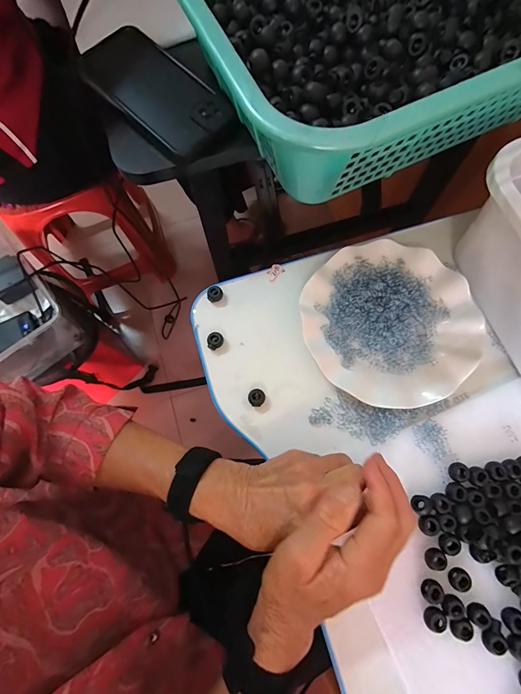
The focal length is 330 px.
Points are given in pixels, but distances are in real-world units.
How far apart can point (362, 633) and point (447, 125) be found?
43.7cm

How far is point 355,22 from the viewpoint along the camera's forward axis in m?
0.285

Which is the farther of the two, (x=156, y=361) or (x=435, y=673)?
(x=156, y=361)

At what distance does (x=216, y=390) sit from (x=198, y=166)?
22.6 centimetres

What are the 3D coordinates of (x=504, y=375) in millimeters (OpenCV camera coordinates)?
(260, 30, 352)

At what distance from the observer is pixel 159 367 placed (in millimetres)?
1028

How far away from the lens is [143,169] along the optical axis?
32.0 cm

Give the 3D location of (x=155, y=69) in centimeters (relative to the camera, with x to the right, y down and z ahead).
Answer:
(-10.6, -28.1, 33.4)

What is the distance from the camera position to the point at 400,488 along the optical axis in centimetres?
25.9

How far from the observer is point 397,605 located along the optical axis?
294 millimetres

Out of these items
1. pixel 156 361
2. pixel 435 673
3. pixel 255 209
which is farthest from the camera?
pixel 156 361

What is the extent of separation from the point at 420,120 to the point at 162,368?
0.940 metres

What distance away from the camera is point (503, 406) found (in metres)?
0.339

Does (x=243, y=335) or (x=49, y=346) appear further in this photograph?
(x=49, y=346)

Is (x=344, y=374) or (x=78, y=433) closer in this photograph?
(x=78, y=433)

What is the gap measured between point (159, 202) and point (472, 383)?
3.641ft

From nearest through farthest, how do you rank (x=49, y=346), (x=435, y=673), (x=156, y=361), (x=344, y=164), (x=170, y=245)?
(x=344, y=164)
(x=435, y=673)
(x=49, y=346)
(x=156, y=361)
(x=170, y=245)

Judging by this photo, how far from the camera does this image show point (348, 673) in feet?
0.953

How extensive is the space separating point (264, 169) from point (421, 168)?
24.3 centimetres

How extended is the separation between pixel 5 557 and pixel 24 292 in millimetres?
667

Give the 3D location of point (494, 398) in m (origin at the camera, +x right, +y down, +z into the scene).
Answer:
(0.242, 0.054, 0.342)

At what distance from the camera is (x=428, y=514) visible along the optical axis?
0.300 meters

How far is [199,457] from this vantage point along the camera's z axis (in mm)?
294
